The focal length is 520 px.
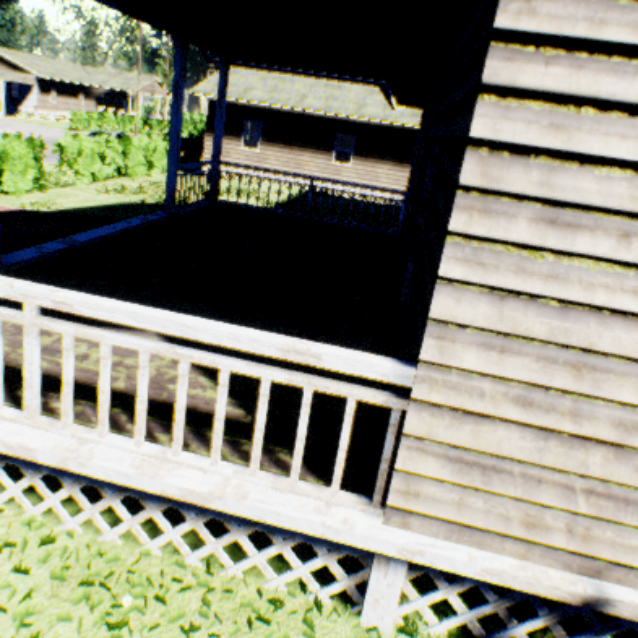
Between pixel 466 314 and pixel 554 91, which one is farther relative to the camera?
pixel 466 314

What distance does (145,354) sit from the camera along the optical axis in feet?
10.5

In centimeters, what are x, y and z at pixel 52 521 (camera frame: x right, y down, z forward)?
(-193, 145, 385)

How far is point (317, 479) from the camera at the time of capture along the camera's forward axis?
3.64 metres

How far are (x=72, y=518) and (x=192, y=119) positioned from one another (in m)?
82.0

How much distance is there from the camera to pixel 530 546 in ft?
10.2

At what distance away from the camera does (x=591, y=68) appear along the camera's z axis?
2252mm

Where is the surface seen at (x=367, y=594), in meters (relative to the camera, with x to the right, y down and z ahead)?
(0.30, 1.71, 3.42)

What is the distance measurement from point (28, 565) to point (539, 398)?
132 inches

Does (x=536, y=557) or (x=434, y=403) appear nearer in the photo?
(x=434, y=403)

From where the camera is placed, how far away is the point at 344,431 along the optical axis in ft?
10.3

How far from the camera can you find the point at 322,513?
127 inches

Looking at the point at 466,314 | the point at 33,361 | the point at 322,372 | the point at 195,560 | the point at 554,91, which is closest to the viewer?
the point at 554,91

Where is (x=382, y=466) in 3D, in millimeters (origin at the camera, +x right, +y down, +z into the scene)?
(372, 863, 3185)

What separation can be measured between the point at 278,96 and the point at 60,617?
26403mm

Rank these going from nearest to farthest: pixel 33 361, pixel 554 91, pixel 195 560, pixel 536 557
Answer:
pixel 554 91, pixel 536 557, pixel 33 361, pixel 195 560

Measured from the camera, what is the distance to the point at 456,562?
3092mm

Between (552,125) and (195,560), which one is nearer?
(552,125)

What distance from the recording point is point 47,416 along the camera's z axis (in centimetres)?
380

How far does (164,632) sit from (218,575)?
50 centimetres

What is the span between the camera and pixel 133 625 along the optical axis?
324 cm

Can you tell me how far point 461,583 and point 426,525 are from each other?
0.52 m

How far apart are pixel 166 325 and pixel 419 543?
1948 mm
